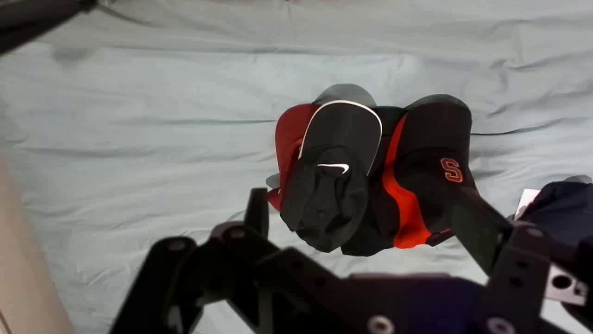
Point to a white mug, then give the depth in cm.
There isn't a white mug in this view.
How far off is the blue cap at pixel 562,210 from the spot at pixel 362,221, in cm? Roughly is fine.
The distance separating the spot at pixel 362,221 and the blue cap at pixel 562,210 is roughly 35 cm.
